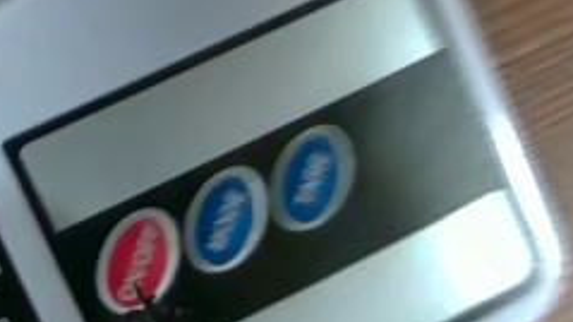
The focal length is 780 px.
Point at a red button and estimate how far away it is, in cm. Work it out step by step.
Position in the image: (140, 253)
Edge pixels: (137, 212), (137, 306)
Size in pixels = 306 - 212 = 94 px
Actual size ≈ 1.4 cm
Distance = focal length × actual size / size in pixels = 780 × 1.4 / 94 = 11.6 cm
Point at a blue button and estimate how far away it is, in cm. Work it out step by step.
Position in the image: (315, 164)
Edge pixels: (314, 128), (314, 227)
Size in pixels = 227 - 128 = 99 px
Actual size ≈ 1.5 cm
Distance = focal length × actual size / size in pixels = 780 × 1.5 / 99 = 11.8 cm
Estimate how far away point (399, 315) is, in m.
0.119
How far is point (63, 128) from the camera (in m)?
0.114
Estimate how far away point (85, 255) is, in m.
0.114
